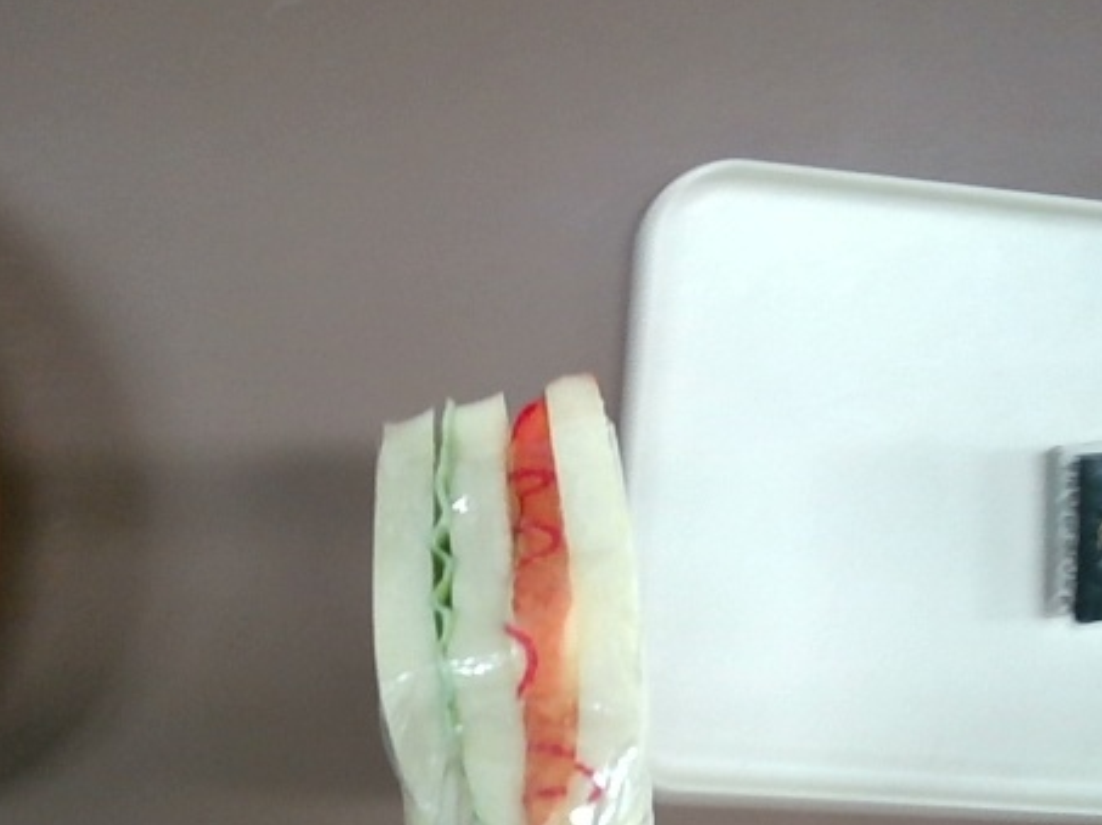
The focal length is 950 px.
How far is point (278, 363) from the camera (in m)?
0.38
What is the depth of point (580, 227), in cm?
37.6
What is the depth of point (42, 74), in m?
0.35
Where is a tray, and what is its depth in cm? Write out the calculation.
Position in the image: (867, 356)
Endpoints: (1006, 812), (1037, 195)
Size in the image = √((1037 - 1006)² + (812 - 195)²) = 618 px
Actual size ≈ 27.2 cm
Depth = focal length × actual size / size in the image = 950 × 27.2 / 618 = 41.8 cm
